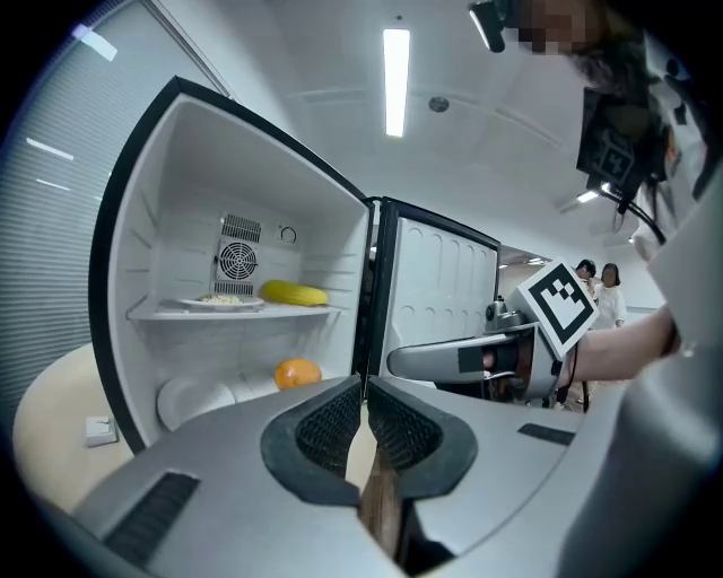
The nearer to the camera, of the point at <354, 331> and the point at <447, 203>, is the point at <354, 331>.
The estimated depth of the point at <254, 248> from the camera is 35cm.
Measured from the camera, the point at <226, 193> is 26cm away.
